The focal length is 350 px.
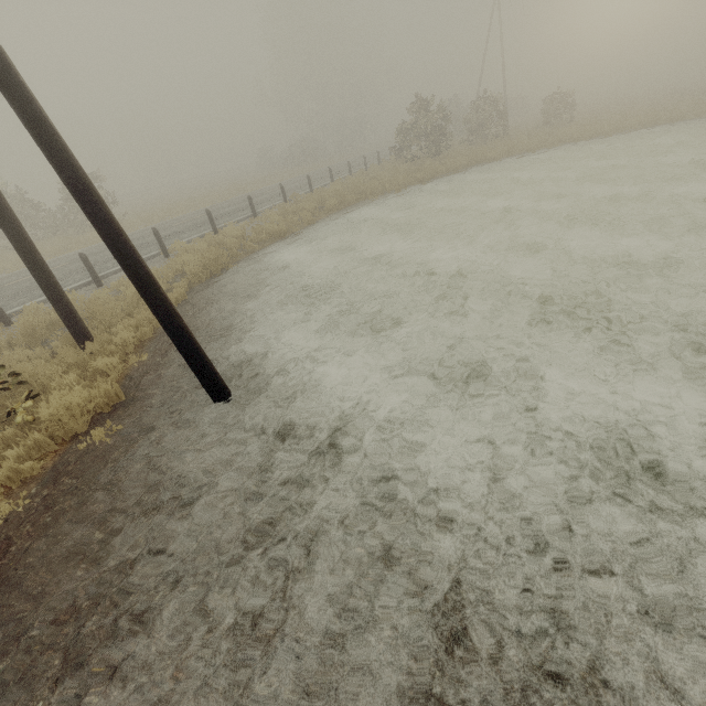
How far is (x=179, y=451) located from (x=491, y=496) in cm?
361

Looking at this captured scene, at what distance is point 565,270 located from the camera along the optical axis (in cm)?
707

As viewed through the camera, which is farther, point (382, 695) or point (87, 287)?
point (87, 287)

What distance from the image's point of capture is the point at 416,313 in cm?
653

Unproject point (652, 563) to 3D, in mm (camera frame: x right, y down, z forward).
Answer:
(2225, 1562, 2623)

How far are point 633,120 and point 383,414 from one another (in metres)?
27.5

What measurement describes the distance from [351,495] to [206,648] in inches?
62.1

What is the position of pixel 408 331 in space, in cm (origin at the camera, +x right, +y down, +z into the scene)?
(95, -37, 603)

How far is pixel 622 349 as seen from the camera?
15.6 feet

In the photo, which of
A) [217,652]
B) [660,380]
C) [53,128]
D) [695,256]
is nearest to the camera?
[217,652]

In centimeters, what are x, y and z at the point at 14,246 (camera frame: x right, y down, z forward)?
(-543, -171, 567)

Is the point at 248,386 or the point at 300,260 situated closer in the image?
the point at 248,386

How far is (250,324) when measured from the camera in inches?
284

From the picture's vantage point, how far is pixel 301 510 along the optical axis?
344cm

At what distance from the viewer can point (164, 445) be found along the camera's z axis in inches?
178

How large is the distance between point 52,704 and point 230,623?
1.22 meters

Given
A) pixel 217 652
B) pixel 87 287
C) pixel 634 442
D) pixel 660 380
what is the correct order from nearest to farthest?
1. pixel 217 652
2. pixel 634 442
3. pixel 660 380
4. pixel 87 287

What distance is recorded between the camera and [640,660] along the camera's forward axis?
2.19 meters

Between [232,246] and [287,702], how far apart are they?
11.8 metres

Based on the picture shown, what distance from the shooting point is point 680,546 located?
269 centimetres

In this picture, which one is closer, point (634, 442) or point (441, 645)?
point (441, 645)

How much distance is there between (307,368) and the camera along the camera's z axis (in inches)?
217
